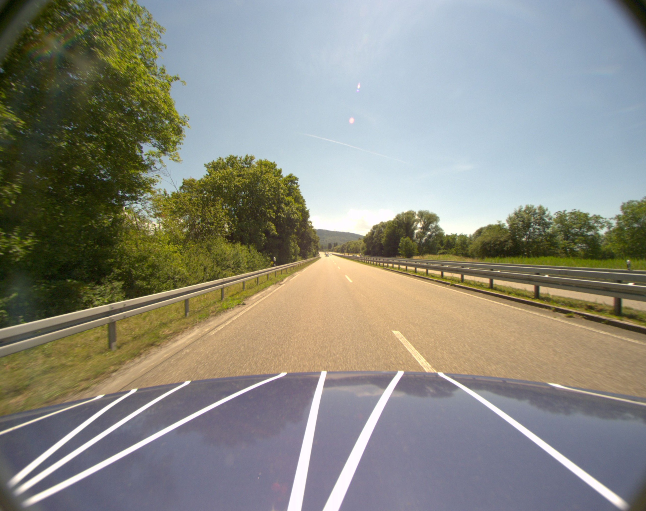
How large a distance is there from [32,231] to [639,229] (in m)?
60.3

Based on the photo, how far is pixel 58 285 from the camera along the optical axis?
598 centimetres

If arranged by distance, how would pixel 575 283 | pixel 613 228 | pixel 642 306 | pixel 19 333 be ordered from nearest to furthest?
pixel 19 333 < pixel 642 306 < pixel 575 283 < pixel 613 228

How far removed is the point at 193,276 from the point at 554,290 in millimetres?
13197

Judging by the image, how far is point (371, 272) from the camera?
1918 centimetres

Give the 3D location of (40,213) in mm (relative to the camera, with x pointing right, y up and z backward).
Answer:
(-6006, 938, -4809)

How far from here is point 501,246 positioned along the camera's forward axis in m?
31.8

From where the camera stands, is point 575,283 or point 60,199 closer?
point 60,199

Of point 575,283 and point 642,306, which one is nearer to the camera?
point 642,306

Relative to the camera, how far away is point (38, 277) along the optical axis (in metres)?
4.92

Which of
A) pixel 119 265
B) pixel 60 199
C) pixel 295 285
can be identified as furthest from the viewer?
pixel 295 285

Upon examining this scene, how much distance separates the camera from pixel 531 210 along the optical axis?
30.8 m

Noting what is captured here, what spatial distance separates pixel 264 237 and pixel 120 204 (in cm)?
1753

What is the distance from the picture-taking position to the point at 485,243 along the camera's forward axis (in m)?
34.5

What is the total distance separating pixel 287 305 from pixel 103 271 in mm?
5623

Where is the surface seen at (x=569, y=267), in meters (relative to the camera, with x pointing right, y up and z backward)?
(22.68, -0.85, -21.00)

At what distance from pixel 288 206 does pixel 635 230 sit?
51707mm

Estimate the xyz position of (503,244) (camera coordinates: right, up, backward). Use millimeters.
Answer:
(25384, 1958, -32083)

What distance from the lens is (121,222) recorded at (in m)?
8.24

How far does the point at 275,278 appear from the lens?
15953 mm

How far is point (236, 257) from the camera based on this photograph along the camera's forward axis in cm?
1611

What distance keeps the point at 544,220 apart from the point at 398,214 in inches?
1999

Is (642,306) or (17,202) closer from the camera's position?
(17,202)
